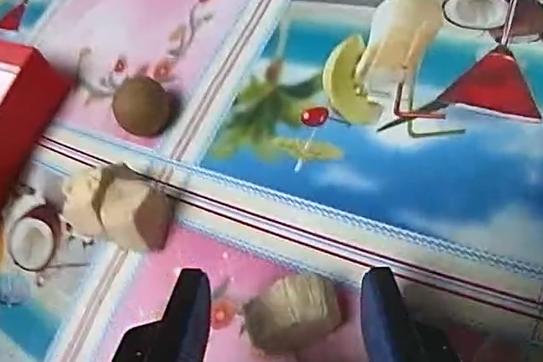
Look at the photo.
Operator: If the items were listed from top to bottom as they appear in the image, would the beige chunk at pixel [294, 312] come after the brown round fruit at pixel [140, 107]?
Robot: yes
Operator: If the gripper ignored the item closer to the image's bottom edge, which of the beige chunk or the brown round fruit at pixel [140, 107] would it pick?
Robot: the brown round fruit
Operator: Suppose the image is cut down the middle and the two halves trade places. Would the brown round fruit at pixel [140, 107] then sit in the right-hand half?
Robot: yes
Operator: Which direction, right or left as seen by the camera, moves the brown round fruit at pixel [140, 107] horizontally farther from the beige chunk?
Robot: left
